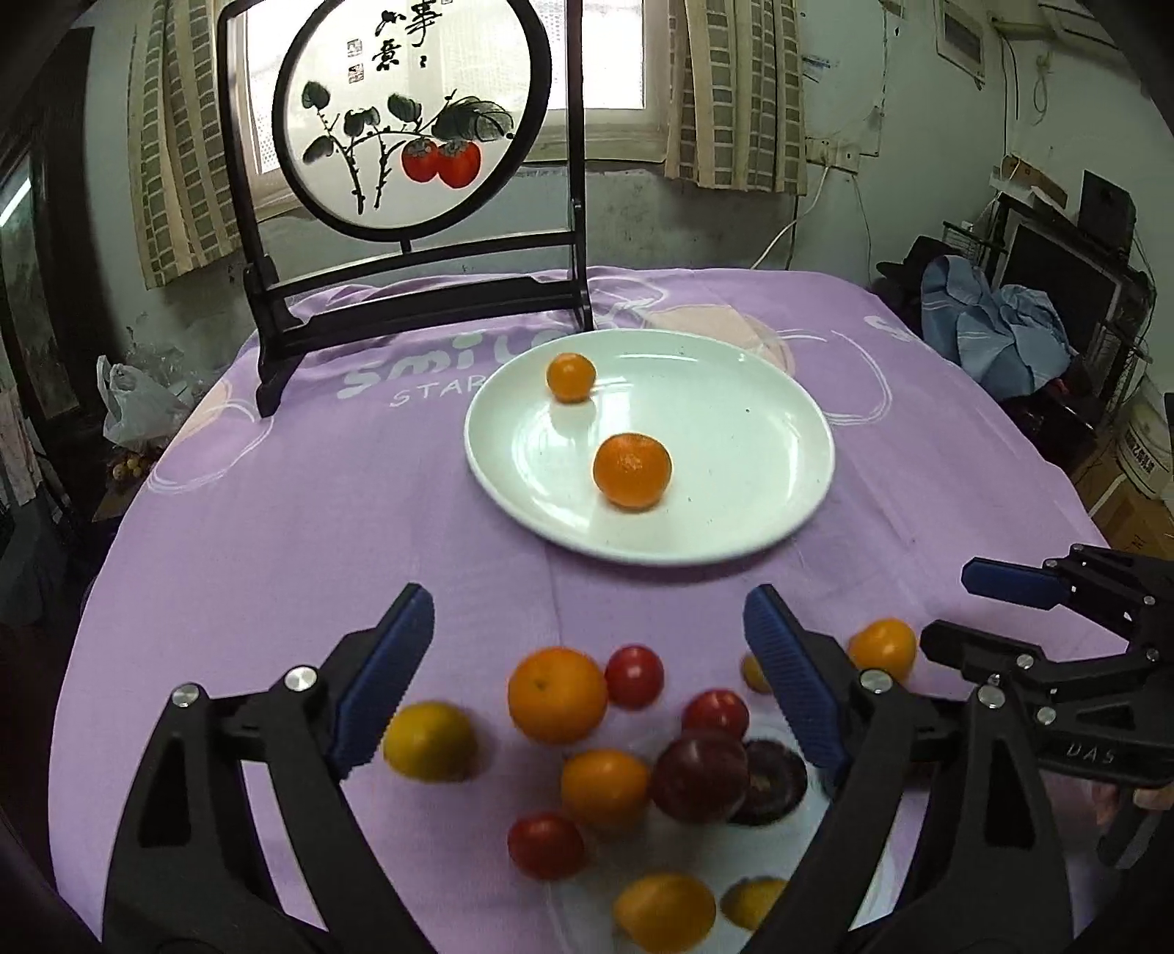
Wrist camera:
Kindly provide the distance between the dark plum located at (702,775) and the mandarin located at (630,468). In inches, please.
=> 6.5 in
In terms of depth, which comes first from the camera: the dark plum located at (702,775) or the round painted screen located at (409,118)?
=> the dark plum
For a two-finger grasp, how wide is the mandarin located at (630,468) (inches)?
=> 1.8 in
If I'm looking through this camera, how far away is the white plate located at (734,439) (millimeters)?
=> 321 mm
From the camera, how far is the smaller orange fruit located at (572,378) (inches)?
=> 13.5 in
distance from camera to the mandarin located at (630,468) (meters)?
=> 0.253 m
